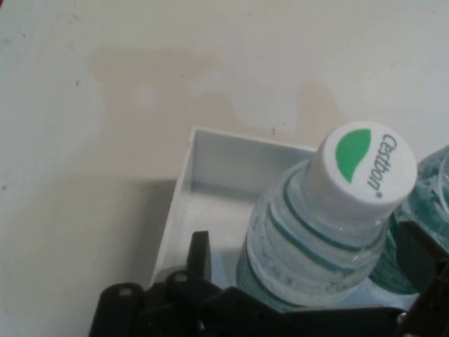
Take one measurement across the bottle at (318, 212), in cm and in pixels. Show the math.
Real size ≈ 4.9 cm
Edge pixels: (270, 188), (383, 244)
Size in pixels = sqrt((383 - 270)^2 + (244 - 188)^2) = 126 px
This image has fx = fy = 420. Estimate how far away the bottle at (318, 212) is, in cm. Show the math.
Distance from the camera = focal length * real size / size in pixels = 420 * 4.9 / 126 = 16.3 cm
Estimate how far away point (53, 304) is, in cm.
29.1
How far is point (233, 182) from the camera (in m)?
0.330
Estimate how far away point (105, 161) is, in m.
0.345
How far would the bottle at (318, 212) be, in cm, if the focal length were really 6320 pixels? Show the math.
Distance from the camera = focal length * real size / size in pixels = 6320 * 4.9 / 126 = 245.8 cm
